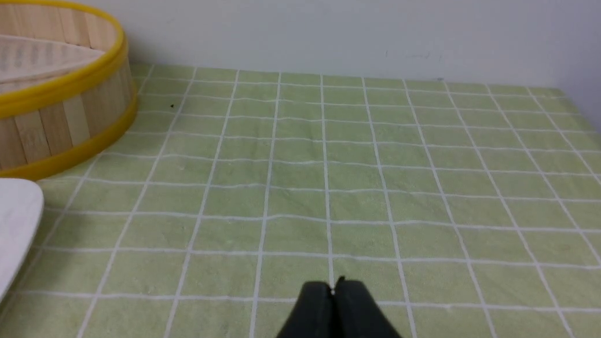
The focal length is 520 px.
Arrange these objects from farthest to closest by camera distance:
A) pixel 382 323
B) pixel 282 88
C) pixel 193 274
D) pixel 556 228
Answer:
pixel 282 88
pixel 556 228
pixel 193 274
pixel 382 323

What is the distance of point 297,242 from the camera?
345 millimetres

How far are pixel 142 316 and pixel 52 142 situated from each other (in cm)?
17.6

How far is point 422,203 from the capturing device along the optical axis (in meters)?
0.38

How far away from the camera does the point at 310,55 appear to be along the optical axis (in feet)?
1.91

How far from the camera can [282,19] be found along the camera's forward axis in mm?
561

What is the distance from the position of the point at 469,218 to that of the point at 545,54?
0.28 metres

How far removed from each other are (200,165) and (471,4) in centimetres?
32.1

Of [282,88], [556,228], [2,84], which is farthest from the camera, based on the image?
[282,88]

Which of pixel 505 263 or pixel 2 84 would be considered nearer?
pixel 505 263

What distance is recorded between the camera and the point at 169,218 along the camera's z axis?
0.36 metres

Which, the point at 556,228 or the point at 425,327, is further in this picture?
the point at 556,228

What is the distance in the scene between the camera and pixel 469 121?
49.8 centimetres

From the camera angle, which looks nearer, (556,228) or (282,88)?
(556,228)

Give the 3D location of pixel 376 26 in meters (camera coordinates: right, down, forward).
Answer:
(0.080, -0.150, 0.557)

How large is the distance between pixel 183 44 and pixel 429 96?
0.897 ft

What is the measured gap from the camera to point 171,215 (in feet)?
1.21

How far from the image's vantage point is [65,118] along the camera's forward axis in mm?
399

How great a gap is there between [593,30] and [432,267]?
0.36 meters

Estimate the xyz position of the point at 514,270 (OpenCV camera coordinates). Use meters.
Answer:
(0.134, 0.064, 0.324)

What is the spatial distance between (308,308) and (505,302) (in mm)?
240

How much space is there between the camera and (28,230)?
1.035 ft

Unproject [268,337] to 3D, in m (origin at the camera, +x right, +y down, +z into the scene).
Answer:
(-0.017, 0.090, 0.278)
